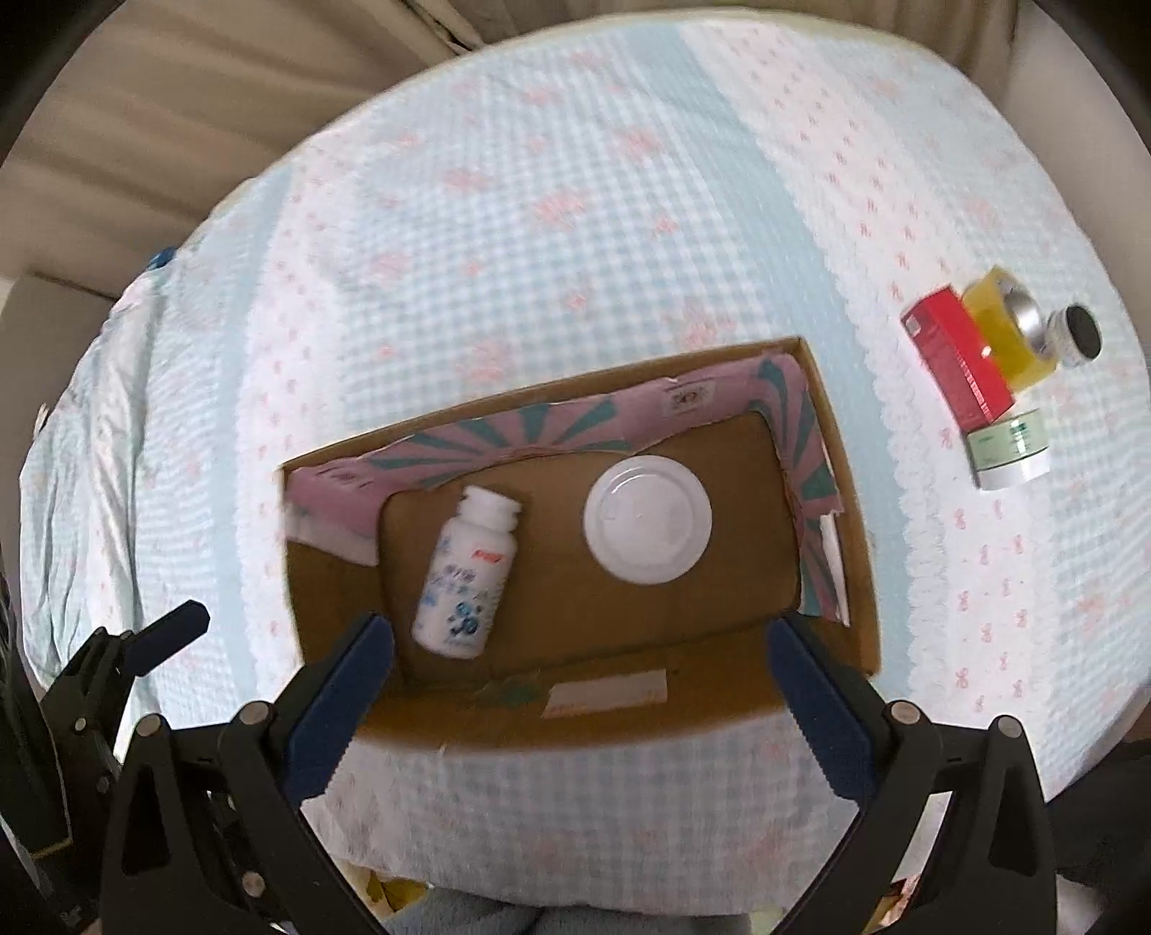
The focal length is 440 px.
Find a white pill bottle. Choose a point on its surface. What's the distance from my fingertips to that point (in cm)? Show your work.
Where the fingertips would meet: pixel (577, 606), depth ≈ 12.9 cm
White pill bottle: pixel (467, 575), depth ≈ 25.2 cm
Ahead = object depth − fingertip depth = 25.2 − 12.9 = 12.3 cm
Right of the fingertips ≈ -6.4 cm
Down from the fingertips ≈ 1.7 cm
Total distance = √(ahead² + right² + down²) = √(12.3² + (-6.4)² + 1.7²) = 14.0 cm
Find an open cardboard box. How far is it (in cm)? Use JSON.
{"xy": [857, 518], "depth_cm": 16.1}
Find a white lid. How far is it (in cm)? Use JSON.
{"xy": [648, 529], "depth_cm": 21.4}
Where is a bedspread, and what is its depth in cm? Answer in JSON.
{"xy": [576, 215], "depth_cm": 30.5}
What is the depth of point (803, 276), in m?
0.262
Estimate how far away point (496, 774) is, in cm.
26.7
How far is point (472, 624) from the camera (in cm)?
25.1
